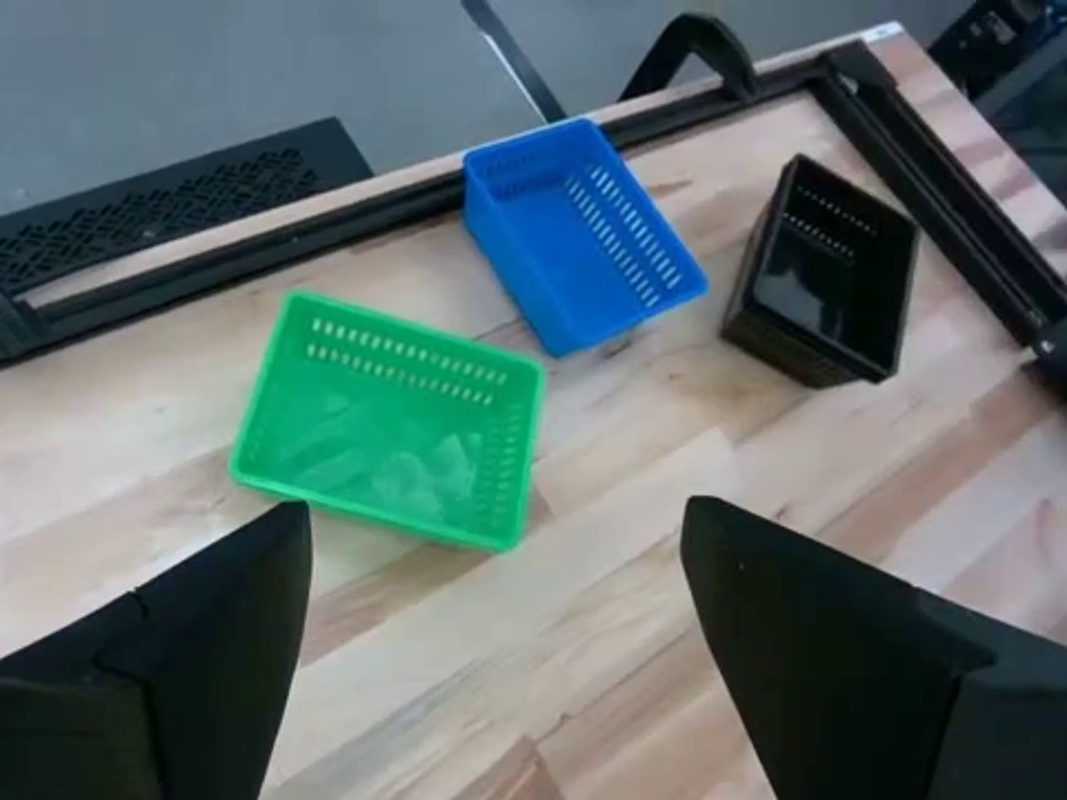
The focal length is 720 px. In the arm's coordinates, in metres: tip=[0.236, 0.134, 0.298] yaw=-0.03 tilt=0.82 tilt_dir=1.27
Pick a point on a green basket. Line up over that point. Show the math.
Green basket: pixel (392, 412)
Going straight down, the gripper lands at: (296, 681)
Offset right in the image ≈ 0.047 m
Offset up in the image ≈ 0.158 m
Image right, in the arm's axes = (cos(yaw), sin(yaw)) = (cos(-0.03), sin(-0.03)) = (1.000, -0.030)
Image up, in the arm's axes = (-sin(yaw), cos(yaw)) = (0.030, 1.000)
Move = offset right × image right + offset up × image up = 0.047 × (1.000, -0.030) + 0.158 × (0.030, 1.000) = (0.052, 0.157) m
New position = tip + move = (0.236, 0.134) + (0.052, 0.157) = (0.288, 0.291) m
Distance to move = √(0.052² + 0.157²) = 0.165 m
Lined up before moving (within 0.02 m)? 0.165 ≥ 0.02, so no
